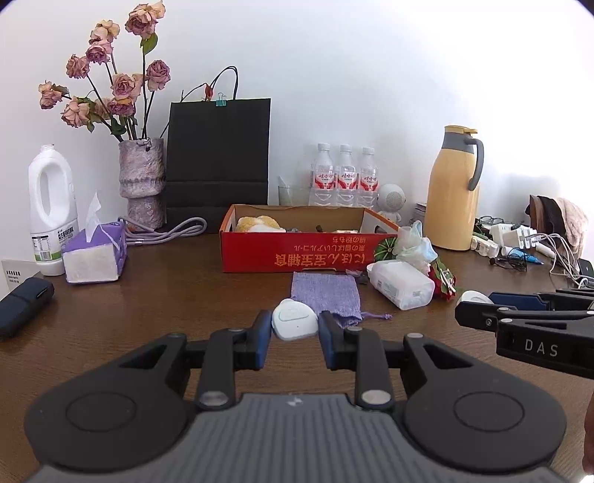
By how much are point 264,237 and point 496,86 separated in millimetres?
1010

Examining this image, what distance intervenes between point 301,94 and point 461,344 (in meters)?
0.687

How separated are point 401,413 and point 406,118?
84.5cm

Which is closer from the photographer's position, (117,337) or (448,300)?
(117,337)

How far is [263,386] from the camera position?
228 mm

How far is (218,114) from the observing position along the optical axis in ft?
1.899

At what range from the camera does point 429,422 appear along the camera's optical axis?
0.153ft

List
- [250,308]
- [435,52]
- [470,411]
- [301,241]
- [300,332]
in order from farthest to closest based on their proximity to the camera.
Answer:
[435,52] → [301,241] → [250,308] → [300,332] → [470,411]

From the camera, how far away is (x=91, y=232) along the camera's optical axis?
14.29 inches

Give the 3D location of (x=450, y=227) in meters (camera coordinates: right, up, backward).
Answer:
(0.379, 0.054, -0.606)

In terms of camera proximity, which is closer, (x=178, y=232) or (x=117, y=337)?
(x=117, y=337)

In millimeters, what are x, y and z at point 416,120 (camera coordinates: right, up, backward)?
(364, 387, -721)

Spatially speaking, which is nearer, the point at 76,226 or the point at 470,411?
the point at 470,411

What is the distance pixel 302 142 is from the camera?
717mm

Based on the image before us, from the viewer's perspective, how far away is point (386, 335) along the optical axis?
1.005ft

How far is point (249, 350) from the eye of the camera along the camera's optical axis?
0.298ft

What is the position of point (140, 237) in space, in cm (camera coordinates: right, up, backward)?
(-36.6, 2.6, -58.0)

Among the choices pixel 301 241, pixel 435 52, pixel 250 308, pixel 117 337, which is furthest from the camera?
pixel 435 52

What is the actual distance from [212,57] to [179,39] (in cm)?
12.8

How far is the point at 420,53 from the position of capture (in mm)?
644

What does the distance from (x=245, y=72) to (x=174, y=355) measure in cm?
76.0

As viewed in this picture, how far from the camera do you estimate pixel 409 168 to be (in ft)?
2.525

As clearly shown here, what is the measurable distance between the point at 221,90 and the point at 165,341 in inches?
28.77
